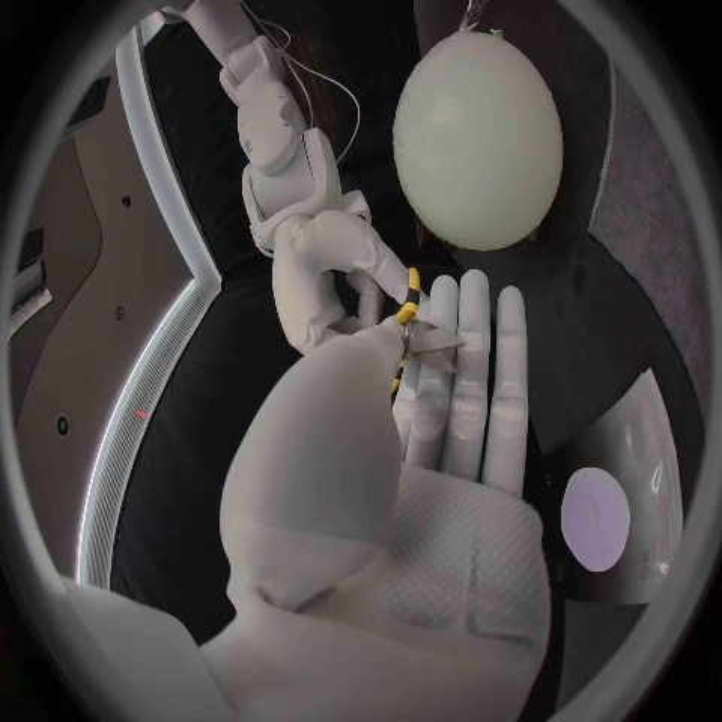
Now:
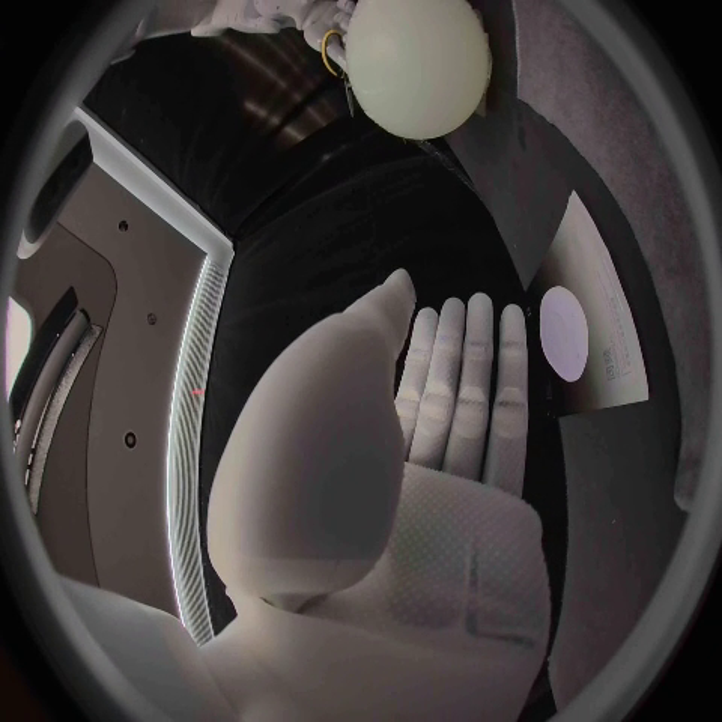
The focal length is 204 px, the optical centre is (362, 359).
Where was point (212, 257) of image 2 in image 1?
[198, 284]
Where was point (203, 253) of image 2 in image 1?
[191, 275]
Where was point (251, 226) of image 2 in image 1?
[245, 271]
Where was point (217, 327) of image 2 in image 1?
[181, 356]
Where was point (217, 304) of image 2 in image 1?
[188, 333]
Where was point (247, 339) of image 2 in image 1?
[207, 386]
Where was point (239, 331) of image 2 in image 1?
[202, 374]
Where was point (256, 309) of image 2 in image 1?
[224, 359]
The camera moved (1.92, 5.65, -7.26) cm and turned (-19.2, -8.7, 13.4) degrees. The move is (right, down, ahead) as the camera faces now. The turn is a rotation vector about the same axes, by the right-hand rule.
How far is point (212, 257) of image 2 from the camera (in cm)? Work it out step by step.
In image 1: (198, 284)
Lens distortion: too large to triangulate
Estimated depth ≈ 120.3 cm
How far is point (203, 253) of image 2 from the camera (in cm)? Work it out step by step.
In image 1: (191, 275)
Lens distortion: too large to triangulate
Estimated depth ≈ 113.9 cm
